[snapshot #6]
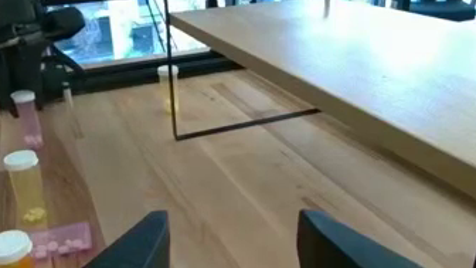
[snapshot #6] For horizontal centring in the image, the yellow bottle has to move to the right.
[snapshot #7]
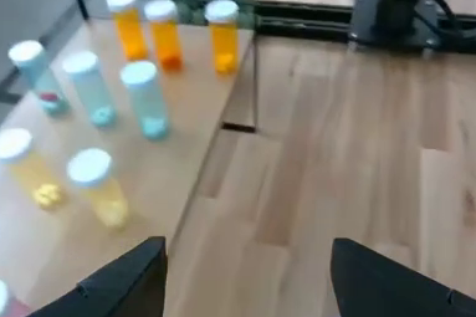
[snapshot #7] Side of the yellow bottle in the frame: left.
